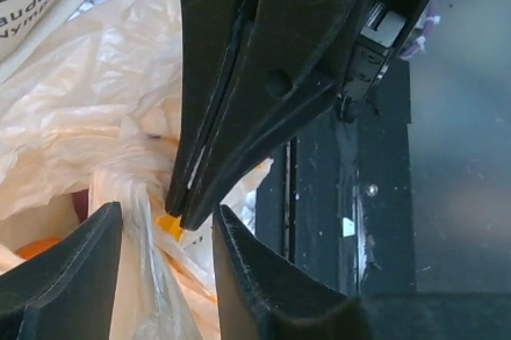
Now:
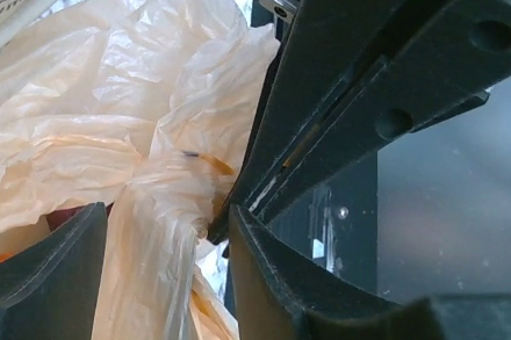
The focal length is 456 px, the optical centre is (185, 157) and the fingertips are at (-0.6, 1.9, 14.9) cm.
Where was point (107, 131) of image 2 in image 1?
[106, 120]
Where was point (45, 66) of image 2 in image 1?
[52, 68]
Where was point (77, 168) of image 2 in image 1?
[82, 156]
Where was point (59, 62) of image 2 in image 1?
[62, 63]
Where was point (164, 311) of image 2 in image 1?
[137, 257]
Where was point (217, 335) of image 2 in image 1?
[193, 290]
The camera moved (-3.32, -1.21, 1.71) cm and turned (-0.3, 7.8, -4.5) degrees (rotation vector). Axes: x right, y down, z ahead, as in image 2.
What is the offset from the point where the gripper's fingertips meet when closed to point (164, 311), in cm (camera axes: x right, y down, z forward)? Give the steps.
Same point in image 1: (137, 257)
Lens distortion: small
Without the rotation = (137, 257) rotated by (0.3, -7.8, 4.5) degrees = (65, 250)
Disparity in x = 65 - 164 = -99 px
Pixels from centre = 65 - 185 = -120 px
Depth = (focal length × move right - pixels from centre × move ahead) / disparity = (456 × (-3.32) - (-120) × 1.71) / (-99) = (-1513.92 - (-205.2)) / (-99) = -1308.72 / (-99) = 13.2 cm
Right of the camera = (x - centre x) × depth / focal length = (164 - 185) × 13.2 / 456 = -0.6 cm
Down from the camera = (y - centre y) × depth / focal length = (311 - 157) × 13.2 / 456 = 4.5 cm
Offset = (right, down, depth) - fingertips = (-0.6, 4.5, 13.2) - (-0.6, 1.9, 14.9) = (0.0, 2.6, -1.7) cm
Between the fingers? maybe
